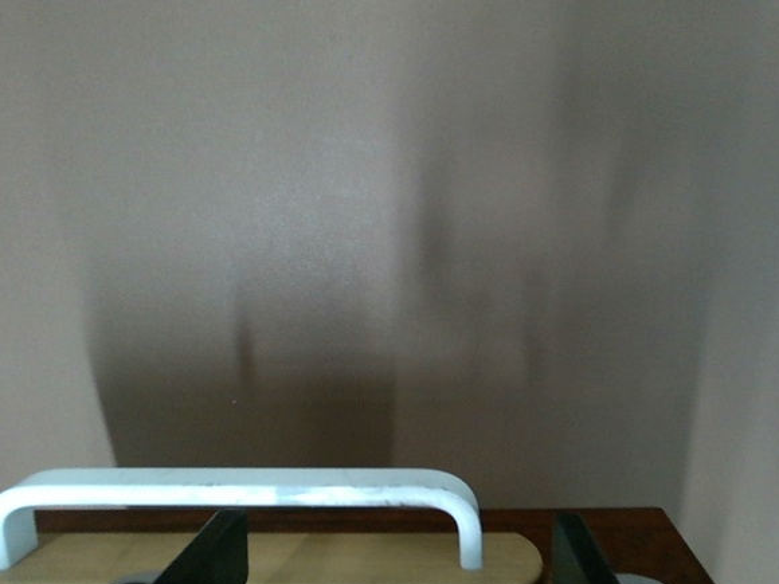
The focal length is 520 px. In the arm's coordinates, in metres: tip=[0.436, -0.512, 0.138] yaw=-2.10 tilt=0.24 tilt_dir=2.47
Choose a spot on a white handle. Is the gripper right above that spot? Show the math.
White handle: at (87, 486)
Going straight down, the gripper lands at: (403, 511)
Gap right in the image: about -0.106 m
Gap up in the image: about 0.007 m
Image right, in the arm's axes = (cos(yaw), sin(yaw)) = (cos(-2.10), sin(-2.10)) = (-0.505, -0.863)
Image up, in the arm's axes = (-sin(yaw), cos(yaw)) = (0.863, -0.505)
Move = gap right * image right + gap up * image up = -0.106 * (-0.505, -0.863) + 0.007 * (0.863, -0.505) = (0.060, 0.088) m
Goal = tip + move = (0.436, -0.512) + (0.060, 0.088) = (0.496, -0.424) m
Distance to move = sqrt(0.060^2 + 0.088^2) = 0.107 m
Lined up (within 0.02 m)? 0.107 >= 0.02, so no
